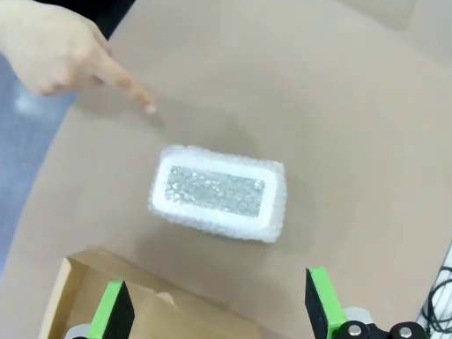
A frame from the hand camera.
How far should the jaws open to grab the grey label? 4.1 cm
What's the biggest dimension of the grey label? 10.6 cm
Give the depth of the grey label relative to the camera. 34.8 cm
